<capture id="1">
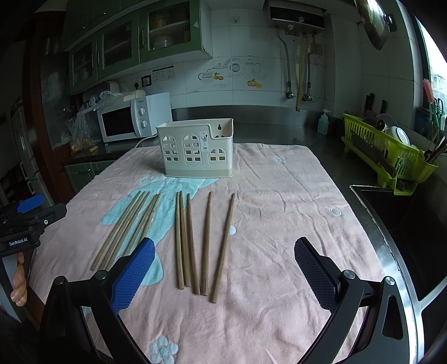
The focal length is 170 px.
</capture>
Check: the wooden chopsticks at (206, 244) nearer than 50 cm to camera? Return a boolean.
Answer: true
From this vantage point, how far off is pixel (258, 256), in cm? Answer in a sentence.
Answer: The image puts pixel (258, 256) at a depth of 24.7 cm.
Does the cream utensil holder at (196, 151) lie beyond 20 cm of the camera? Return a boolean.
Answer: true
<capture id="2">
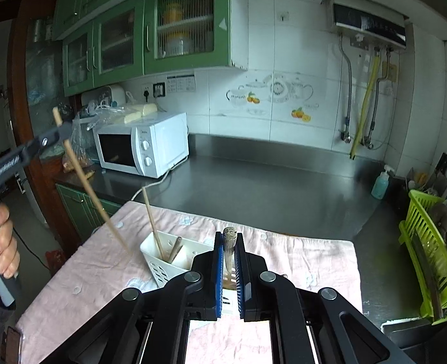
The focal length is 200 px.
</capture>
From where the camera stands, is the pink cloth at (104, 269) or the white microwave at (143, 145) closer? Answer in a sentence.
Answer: In the comparison between the pink cloth at (104, 269) and the white microwave at (143, 145), the closer to the camera is the pink cloth.
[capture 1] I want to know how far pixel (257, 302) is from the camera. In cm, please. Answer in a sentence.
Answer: The z-distance from the camera to pixel (257, 302) is 18.6 cm.
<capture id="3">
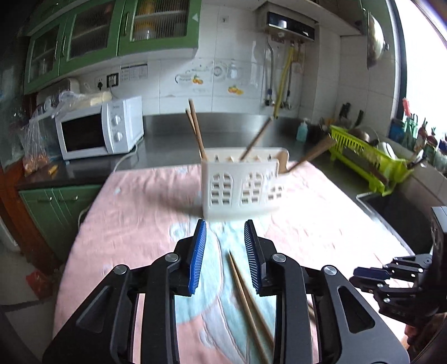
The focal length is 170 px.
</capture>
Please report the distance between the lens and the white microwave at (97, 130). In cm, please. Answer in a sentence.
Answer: The range from the camera to the white microwave at (97, 130) is 59.3 cm.
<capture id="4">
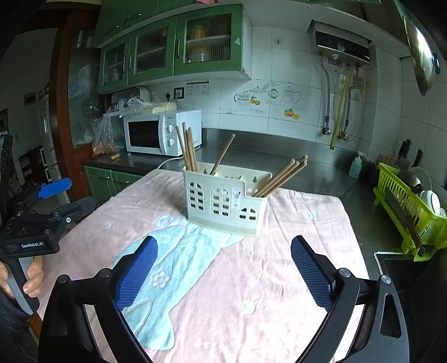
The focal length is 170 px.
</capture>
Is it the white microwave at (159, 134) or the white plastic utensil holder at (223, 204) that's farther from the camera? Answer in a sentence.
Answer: As for the white microwave at (159, 134) and the white plastic utensil holder at (223, 204), the farther away is the white microwave.
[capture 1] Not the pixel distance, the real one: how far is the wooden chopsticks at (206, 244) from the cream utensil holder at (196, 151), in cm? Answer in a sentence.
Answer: A straight line from the wooden chopsticks at (206, 244) to the cream utensil holder at (196, 151) would be 23.9 cm long.
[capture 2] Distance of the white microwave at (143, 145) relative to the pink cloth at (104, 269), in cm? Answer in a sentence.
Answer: The 3D distance between the pink cloth at (104, 269) and the white microwave at (143, 145) comes to 53.4 cm.
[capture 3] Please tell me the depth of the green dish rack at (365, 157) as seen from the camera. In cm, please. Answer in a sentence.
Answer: Relative to the camera, the green dish rack at (365, 157) sits at a depth of 57.6 cm.
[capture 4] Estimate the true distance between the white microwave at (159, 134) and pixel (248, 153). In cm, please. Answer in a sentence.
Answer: Between the white microwave at (159, 134) and pixel (248, 153), the distance is 53.7 cm.
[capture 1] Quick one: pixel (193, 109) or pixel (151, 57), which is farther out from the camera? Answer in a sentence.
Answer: As for pixel (151, 57) and pixel (193, 109), the farther away is pixel (193, 109).
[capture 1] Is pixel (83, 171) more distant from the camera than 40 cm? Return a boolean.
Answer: true
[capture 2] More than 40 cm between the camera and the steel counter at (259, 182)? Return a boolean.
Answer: true
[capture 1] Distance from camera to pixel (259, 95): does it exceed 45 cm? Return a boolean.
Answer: true
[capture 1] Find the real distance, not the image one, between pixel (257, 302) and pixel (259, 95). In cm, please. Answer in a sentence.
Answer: A string stretched from pixel (257, 302) to pixel (259, 95) would measure 116.6 cm.
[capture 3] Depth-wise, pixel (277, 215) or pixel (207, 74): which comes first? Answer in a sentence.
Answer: In the comparison between pixel (277, 215) and pixel (207, 74), the closer to the camera is pixel (277, 215).
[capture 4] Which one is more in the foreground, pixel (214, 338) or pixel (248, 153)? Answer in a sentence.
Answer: The nearer to the camera, of pixel (214, 338) and pixel (248, 153), is pixel (214, 338).
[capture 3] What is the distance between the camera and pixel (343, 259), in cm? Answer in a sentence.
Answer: The estimated depth of pixel (343, 259) from the camera is 27.5 cm.
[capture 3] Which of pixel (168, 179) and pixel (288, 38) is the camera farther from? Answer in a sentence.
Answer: Checking pixel (168, 179) against pixel (288, 38), the farther from the camera turns out to be pixel (288, 38).
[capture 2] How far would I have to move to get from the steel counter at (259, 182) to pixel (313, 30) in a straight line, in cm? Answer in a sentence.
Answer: Between the steel counter at (259, 182) and pixel (313, 30), the distance is 77.5 cm.
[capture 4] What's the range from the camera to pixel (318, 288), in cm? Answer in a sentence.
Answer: Along the camera's viewing axis, pixel (318, 288) is 6.8 cm out.
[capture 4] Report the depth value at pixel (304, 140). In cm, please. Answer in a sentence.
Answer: In camera coordinates, pixel (304, 140) has a depth of 98.3 cm.
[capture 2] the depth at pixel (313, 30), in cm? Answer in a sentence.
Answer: In camera coordinates, pixel (313, 30) has a depth of 65.0 cm.
